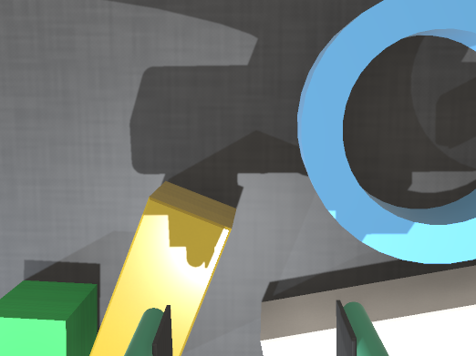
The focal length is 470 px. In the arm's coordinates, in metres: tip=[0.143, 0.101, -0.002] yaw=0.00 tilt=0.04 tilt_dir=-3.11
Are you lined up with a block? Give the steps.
Block: pixel (167, 266)
Going straight down, the gripper lands at: (258, 247)
Gap right in the image ≈ -0.035 m
Gap up in the image ≈ 0.004 m
Image right, in the arm's axes = (cos(yaw), sin(yaw)) = (cos(0.00), sin(0.00)) = (1.000, 0.000)
Image up, in the arm's axes = (-sin(yaw), cos(yaw)) = (0.000, 1.000)
Move = gap right · image right + gap up · image up = -0.035 · (1.000, 0.000) + 0.004 · (0.000, 1.000) = (-0.035, 0.004) m
Target = tip + move = (0.143, 0.101) + (-0.035, 0.004) = (0.108, 0.105) m
Distance to move = √((-0.035)² + 0.004²) = 0.035 m
Lined up (within 0.02 m)? 0.035 ≥ 0.02, so no
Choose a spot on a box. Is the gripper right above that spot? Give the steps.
Box: pixel (423, 313)
Going straight down, the gripper lands at: (258, 247)
Gap right in the image ≈ 0.063 m
Gap up in the image ≈ -0.015 m
Image right, in the arm's axes = (cos(yaw), sin(yaw)) = (cos(0.00), sin(0.00)) = (1.000, 0.000)
Image up, in the arm's axes = (-sin(yaw), cos(yaw)) = (0.000, 1.000)
Move = gap right · image right + gap up · image up = 0.063 · (1.000, 0.000) + (-0.015) · (0.000, 1.000) = (0.063, -0.015) m
Target = tip + move = (0.143, 0.101) + (0.063, -0.015) = (0.206, 0.086) m
Distance to move = √(0.063² + (-0.015)²) = 0.065 m
Lined up (within 0.02 m)? 0.065 ≥ 0.02, so no
